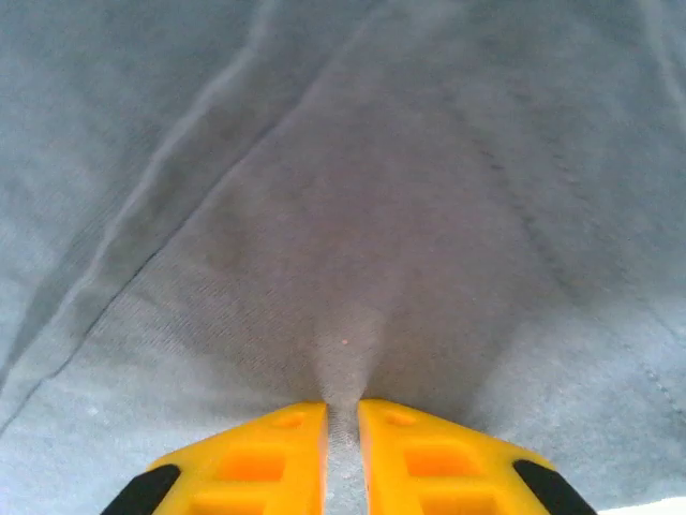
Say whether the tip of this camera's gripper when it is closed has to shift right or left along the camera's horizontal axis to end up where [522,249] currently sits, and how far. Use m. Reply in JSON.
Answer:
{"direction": "right", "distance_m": 0.026}

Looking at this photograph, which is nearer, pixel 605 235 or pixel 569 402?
pixel 605 235

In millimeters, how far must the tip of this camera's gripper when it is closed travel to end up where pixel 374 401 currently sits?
12

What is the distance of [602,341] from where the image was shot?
0.240 feet

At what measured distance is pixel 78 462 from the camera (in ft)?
0.353

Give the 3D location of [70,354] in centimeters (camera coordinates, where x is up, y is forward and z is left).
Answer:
(-1.9, 8.3, 5.3)

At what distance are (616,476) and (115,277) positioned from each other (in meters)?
0.117

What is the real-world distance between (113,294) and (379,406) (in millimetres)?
53

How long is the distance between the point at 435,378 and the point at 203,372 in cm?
4.6

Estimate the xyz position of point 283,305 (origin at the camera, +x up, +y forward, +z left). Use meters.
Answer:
(-0.008, 0.072, 0.009)

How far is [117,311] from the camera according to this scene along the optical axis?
0.246 feet

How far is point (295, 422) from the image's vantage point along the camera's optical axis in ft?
0.258

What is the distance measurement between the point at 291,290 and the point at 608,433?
0.075m

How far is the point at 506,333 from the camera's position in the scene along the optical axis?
0.240 ft

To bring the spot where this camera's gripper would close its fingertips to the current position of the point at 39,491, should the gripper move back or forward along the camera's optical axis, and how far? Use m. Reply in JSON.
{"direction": "forward", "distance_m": 0.025}

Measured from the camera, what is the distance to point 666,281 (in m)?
0.065

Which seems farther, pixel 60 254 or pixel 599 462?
pixel 599 462

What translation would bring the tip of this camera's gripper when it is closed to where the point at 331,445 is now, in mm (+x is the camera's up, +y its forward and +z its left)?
(-8, 4, 3)

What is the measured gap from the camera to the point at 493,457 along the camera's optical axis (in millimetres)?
64

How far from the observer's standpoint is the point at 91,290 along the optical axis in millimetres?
72

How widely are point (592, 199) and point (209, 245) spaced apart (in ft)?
0.184

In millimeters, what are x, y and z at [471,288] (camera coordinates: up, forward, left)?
(-5, 68, -21)

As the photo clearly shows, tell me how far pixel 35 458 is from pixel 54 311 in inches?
2.30

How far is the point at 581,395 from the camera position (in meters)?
0.082
